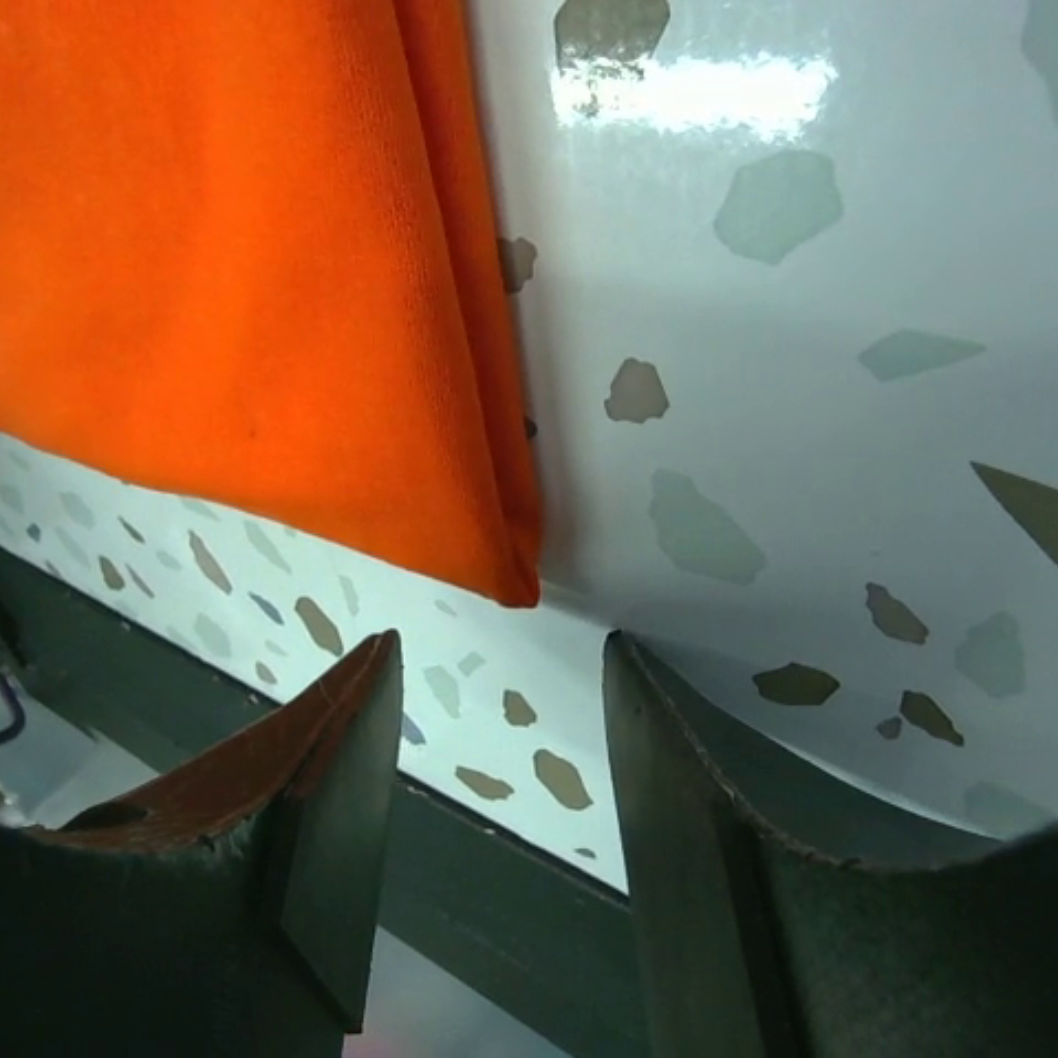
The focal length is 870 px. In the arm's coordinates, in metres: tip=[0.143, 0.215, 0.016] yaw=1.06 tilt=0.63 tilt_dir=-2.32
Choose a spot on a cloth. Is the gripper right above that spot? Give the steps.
Cloth: at (173, 241)
Where the gripper would land: (539, 608)
Gap right in the picture: about -0.055 m
Gap up in the picture: about 0.061 m
Picture right, in the arm's axes = (cos(yaw), sin(yaw)) = (cos(1.06), sin(1.06)) = (0.489, 0.872)
Picture up, in the arm's axes = (-sin(yaw), cos(yaw)) = (-0.872, 0.489)
Move = gap right * picture right + gap up * picture up = -0.055 * (0.489, 0.872) + 0.061 * (-0.872, 0.489) = (-0.080, -0.018) m
Target = tip + move = (0.143, 0.215) + (-0.080, -0.018) = (0.063, 0.197) m
Distance to move = sqrt((-0.080)^2 + (-0.018)^2) = 0.082 m
Lined up (within 0.02 m)? 0.082 >= 0.02, so no
